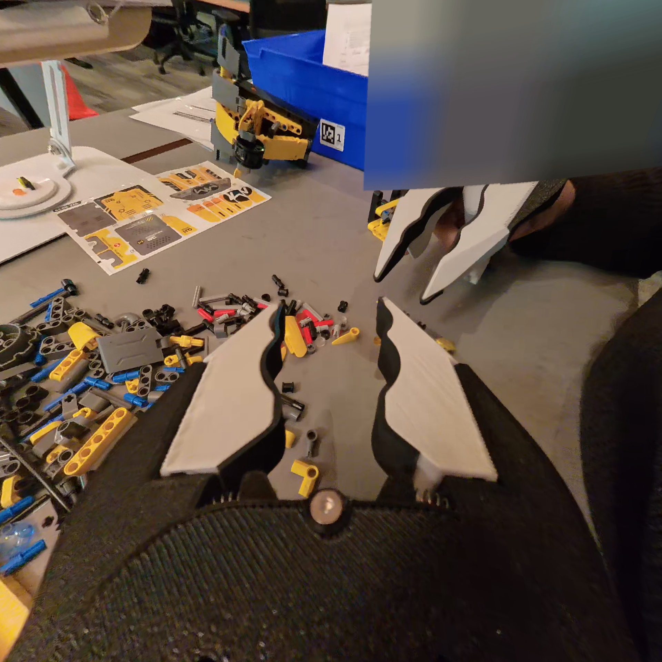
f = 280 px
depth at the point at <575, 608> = 1.7 in
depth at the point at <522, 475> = 2.4 in
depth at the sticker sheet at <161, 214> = 11.8 in
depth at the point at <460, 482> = 2.4 in
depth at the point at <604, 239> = 10.5 in
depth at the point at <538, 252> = 11.8 in
